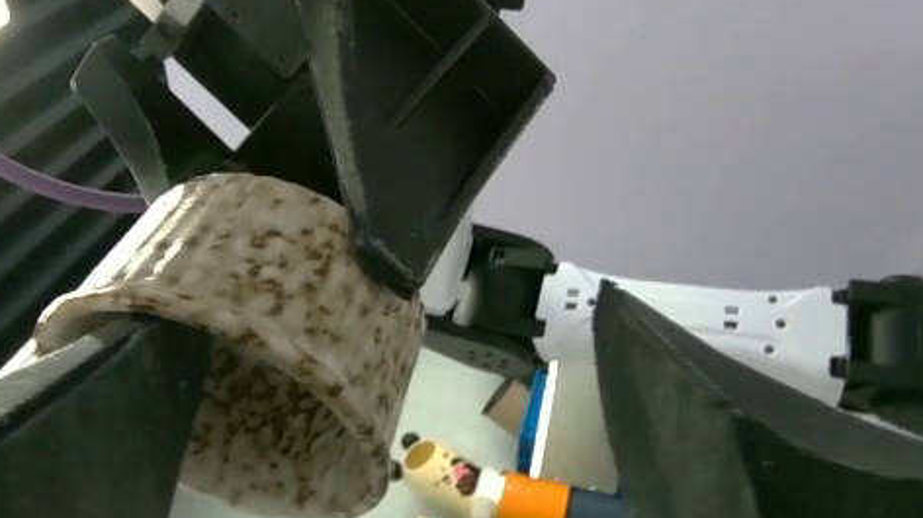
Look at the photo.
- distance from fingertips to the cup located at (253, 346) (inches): 1.4
